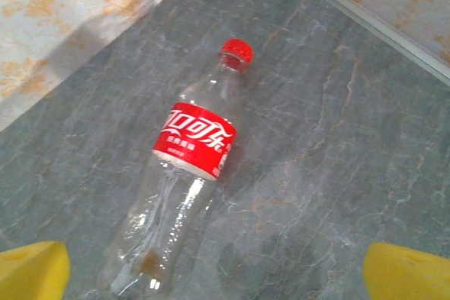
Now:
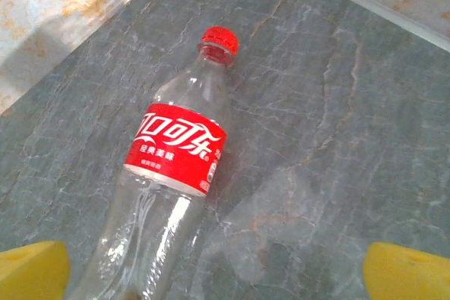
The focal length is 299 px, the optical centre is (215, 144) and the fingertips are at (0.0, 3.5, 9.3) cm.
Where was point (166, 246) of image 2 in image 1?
[183, 217]
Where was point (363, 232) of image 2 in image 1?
[340, 219]
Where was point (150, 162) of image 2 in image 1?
[175, 150]
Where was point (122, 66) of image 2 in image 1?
[150, 63]
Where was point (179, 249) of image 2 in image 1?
[191, 221]
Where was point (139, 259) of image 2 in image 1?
[161, 226]
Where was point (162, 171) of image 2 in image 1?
[185, 158]
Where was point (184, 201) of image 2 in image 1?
[199, 183]
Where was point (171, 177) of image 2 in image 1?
[192, 164]
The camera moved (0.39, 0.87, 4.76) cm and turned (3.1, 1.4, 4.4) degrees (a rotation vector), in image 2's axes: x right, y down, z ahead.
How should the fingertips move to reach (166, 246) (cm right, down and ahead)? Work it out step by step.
Match in image 1: (183, 217)
Lens distortion: small, but there's too little parallax to triangulate reliably
Estimated depth ≈ 18.8 cm
Right of the camera = (x - centre x) * depth / focal length = (166 - 215) * 18.8 / 299 = -3.1 cm
Down from the camera = (y - centre y) * depth / focal length = (246 - 144) * 18.8 / 299 = 6.4 cm
Offset = (right, down, depth) - fingertips = (-3.1, 6.4, 18.8) - (0.0, 3.5, 9.3) = (-3.1, 2.9, 9.5) cm
If I closed now, would that point be between the fingertips? no
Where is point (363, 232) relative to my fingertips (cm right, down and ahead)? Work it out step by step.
Match in image 1: (340, 219)
Lens distortion: small
Corrected for the turn = (340, 219) rotated by (-3.1, -1.4, -4.4) degrees = (339, 226)
Disparity in x = 339 - 363 = -24 px
Pixels from centre = 339 - 215 = 124 px
Depth = (focal length * move right - pixels from centre * move ahead) / disparity = (299 * 0.39 - 124 * 4.76) / (-24) = (116.61 - 590.24) / (-24) = -473.63 / (-24) = 19.7 cm
Right of the camera = (x - centre x) * depth / focal length = (363 - 215) * 19.7 / 299 = 9.8 cm
Down from the camera = (y - centre y) * depth / focal length = (232 - 144) * 19.7 / 299 = 5.8 cm
Offset = (right, down, depth) - fingertips = (9.8, 5.8, 19.7) - (0.0, 3.5, 9.3) = (9.8, 2.3, 10.4) cm
If I closed now, would that point be between the fingertips? no
